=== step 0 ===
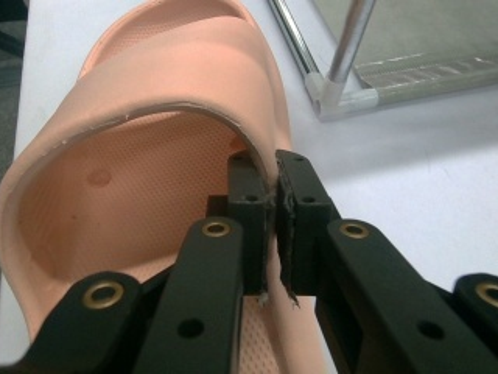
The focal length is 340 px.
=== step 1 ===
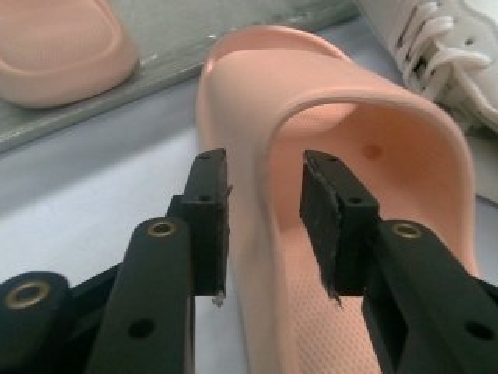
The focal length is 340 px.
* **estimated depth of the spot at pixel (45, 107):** 19 cm
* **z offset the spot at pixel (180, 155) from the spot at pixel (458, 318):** 14 cm
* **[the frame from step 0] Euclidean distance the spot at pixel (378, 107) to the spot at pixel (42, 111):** 20 cm
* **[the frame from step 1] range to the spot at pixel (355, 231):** 8 cm
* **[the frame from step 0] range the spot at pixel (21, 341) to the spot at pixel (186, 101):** 13 cm
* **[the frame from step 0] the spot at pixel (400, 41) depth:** 23 cm
